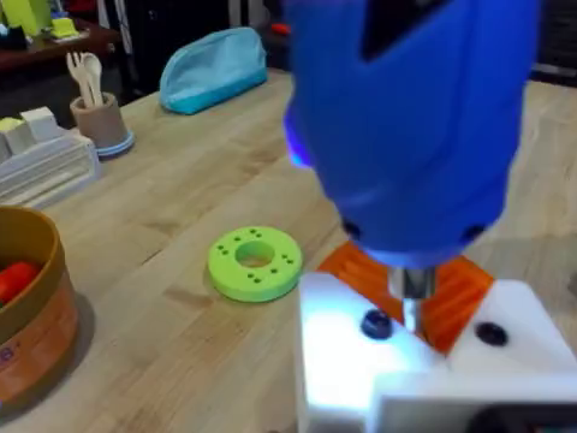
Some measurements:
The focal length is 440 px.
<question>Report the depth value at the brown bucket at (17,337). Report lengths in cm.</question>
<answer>about 26.6 cm</answer>
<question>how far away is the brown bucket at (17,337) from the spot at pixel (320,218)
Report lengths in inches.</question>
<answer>about 12.1 in</answer>
